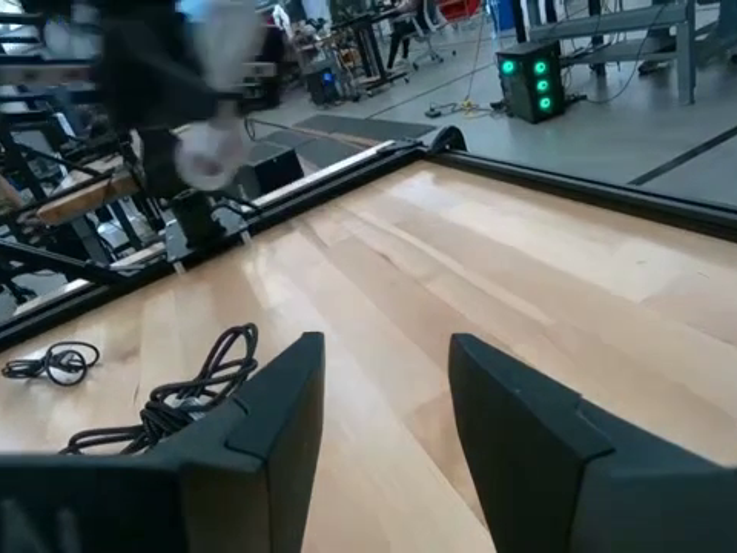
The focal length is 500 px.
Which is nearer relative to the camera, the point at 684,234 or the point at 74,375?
the point at 684,234

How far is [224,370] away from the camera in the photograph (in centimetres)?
42.7

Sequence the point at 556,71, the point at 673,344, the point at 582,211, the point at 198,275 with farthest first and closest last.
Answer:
1. the point at 556,71
2. the point at 198,275
3. the point at 582,211
4. the point at 673,344

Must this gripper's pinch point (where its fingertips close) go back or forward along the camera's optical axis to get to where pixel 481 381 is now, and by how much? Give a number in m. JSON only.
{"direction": "back", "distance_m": 0.021}

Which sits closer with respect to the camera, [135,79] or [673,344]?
[135,79]

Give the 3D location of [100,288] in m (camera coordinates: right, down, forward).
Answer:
(-0.395, 0.017, 0.696)

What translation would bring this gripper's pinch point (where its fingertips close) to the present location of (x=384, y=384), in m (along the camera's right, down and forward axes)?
(0.007, 0.060, 0.247)

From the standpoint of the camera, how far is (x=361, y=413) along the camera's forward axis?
1.102ft

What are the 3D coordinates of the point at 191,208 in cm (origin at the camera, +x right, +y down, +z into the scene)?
(-26.2, -10.1, 70.8)

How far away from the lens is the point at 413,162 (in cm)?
80.8

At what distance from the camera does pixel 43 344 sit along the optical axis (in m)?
0.627

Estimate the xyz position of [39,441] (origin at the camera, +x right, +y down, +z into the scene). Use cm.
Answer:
(-30.6, 15.4, 43.5)

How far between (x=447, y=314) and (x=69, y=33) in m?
0.321

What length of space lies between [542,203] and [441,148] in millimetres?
277

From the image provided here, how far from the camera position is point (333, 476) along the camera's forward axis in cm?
29.4

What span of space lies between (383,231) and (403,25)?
546.6 centimetres

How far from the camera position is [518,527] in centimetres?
7.7

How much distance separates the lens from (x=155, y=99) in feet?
0.905

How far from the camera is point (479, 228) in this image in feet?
1.752

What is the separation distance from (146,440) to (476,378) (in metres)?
0.349

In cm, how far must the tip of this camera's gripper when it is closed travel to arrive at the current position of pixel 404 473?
19.5

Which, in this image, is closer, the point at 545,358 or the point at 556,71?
the point at 545,358

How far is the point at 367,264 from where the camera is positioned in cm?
54.1

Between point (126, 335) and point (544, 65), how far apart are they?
3509mm

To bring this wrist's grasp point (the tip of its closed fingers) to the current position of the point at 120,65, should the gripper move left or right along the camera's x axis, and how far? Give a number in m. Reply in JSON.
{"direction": "left", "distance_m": 0.144}

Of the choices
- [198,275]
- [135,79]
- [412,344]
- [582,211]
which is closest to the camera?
[135,79]

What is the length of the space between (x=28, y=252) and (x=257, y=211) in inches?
12.74
